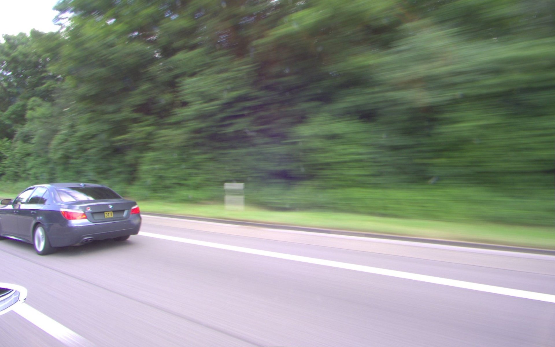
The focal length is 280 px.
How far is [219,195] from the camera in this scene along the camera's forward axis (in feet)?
48.0

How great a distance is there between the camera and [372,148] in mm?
10565

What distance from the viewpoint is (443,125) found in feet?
31.4

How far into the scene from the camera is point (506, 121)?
28.4 feet

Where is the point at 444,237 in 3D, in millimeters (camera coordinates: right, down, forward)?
(4098, 1391, 6978)

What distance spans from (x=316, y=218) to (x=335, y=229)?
3.70 ft

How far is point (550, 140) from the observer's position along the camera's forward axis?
787 cm

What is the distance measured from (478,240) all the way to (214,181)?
11933 millimetres

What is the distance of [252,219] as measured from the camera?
32.8 feet

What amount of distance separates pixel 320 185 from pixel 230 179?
16.7ft

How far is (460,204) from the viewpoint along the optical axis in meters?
8.86

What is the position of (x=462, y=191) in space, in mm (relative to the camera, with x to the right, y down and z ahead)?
(5768, 375, 8845)

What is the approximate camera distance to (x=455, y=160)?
938cm

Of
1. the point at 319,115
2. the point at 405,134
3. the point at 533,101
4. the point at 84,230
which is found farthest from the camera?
the point at 319,115

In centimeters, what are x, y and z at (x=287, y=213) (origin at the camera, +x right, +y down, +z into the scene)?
(37, 122, 1037)

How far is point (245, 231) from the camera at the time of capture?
847 cm

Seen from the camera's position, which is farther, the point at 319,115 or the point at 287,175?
the point at 287,175

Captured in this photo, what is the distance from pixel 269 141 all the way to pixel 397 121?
636 centimetres

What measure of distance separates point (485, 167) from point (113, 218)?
34.4ft

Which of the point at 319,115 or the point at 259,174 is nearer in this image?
the point at 319,115

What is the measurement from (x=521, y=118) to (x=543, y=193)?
2.58m

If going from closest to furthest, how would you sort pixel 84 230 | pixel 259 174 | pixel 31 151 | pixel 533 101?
pixel 84 230, pixel 533 101, pixel 259 174, pixel 31 151
